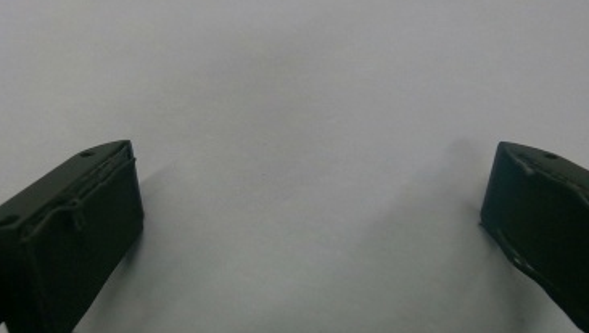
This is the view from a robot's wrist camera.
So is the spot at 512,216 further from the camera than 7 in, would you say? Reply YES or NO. NO
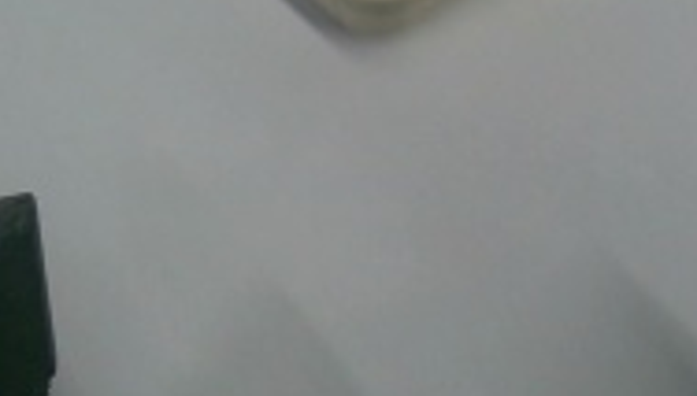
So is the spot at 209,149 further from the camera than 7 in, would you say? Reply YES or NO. NO
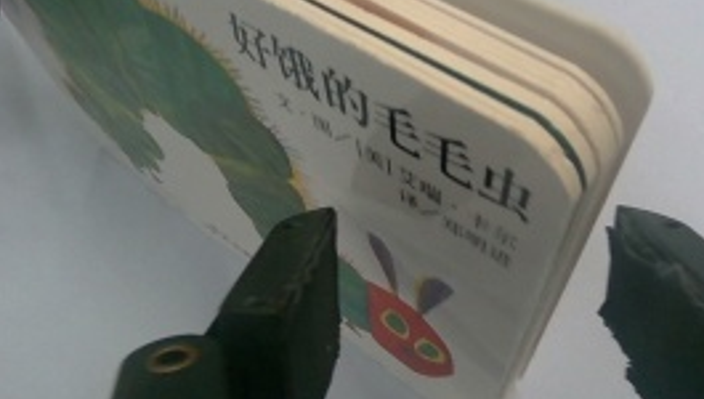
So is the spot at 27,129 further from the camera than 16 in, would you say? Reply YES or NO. NO
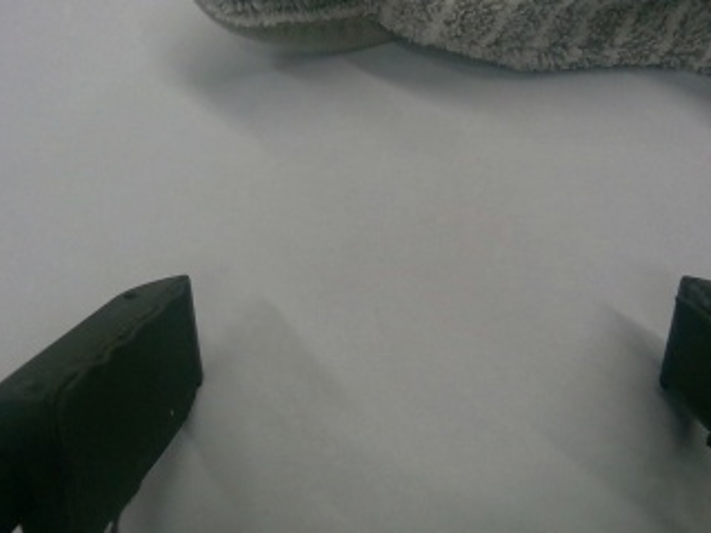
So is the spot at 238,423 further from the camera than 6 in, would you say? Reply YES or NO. NO
